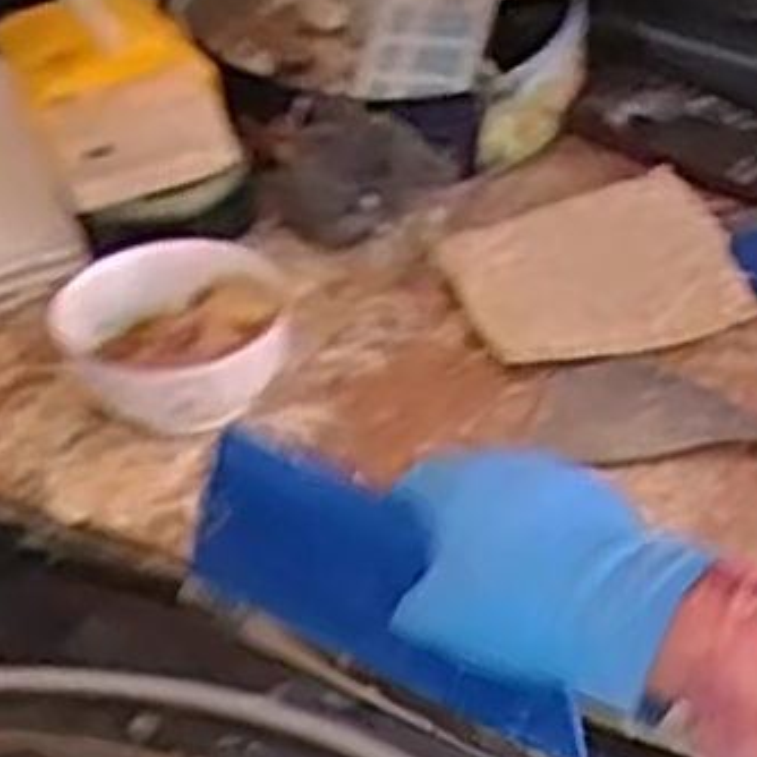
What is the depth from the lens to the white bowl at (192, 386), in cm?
81.7
